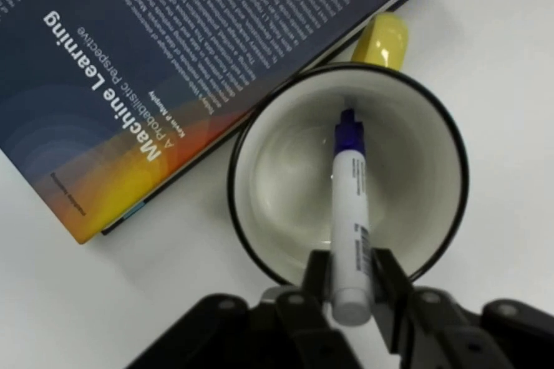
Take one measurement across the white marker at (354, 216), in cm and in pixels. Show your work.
Actual size ~ 1.4 cm
Edge pixels: (331, 217), (369, 216)
Apparent size = sqrt((369 - 331)**2 + (217 - 216)**2) = 38 px
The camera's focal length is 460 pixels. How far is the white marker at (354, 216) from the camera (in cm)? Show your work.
Depth = focal length * actual size / apparent size = 460 * 1.4 / 38 = 16.9 cm
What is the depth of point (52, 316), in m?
0.280
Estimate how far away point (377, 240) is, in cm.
21.8
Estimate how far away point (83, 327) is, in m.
0.280
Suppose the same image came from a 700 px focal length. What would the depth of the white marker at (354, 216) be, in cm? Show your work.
Depth = focal length * actual size / apparent size = 700 * 1.4 / 38 = 25.8 cm
